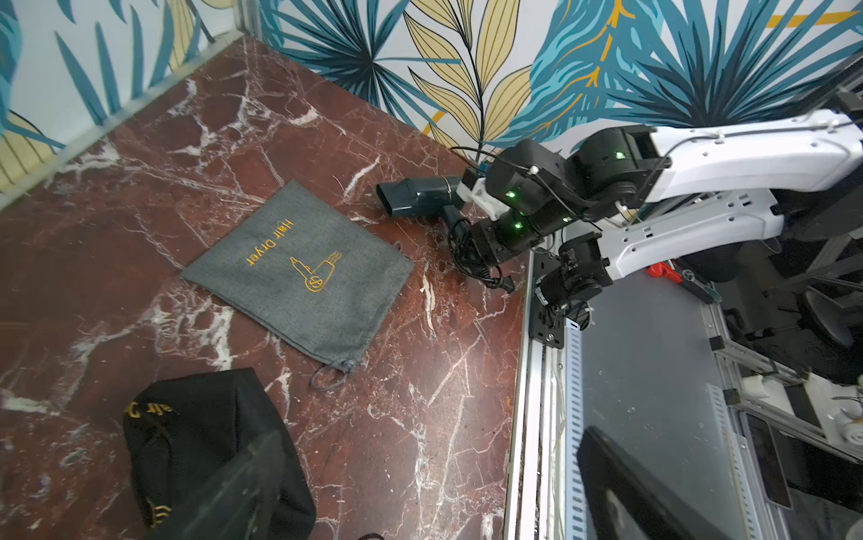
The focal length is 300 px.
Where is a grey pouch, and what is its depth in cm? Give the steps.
Pixel: (301, 268)
Endpoints: (236, 227), (383, 318)
Size in pixels = √((383 - 236)² + (318 - 227)²) = 173 px
True size ≈ 24.7 cm
Depth = focal length · true size / size in pixels = 300 · 24.7 / 173 = 42.8 cm
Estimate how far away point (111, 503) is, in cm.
28.9
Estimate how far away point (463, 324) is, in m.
0.515
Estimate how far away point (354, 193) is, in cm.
54.9
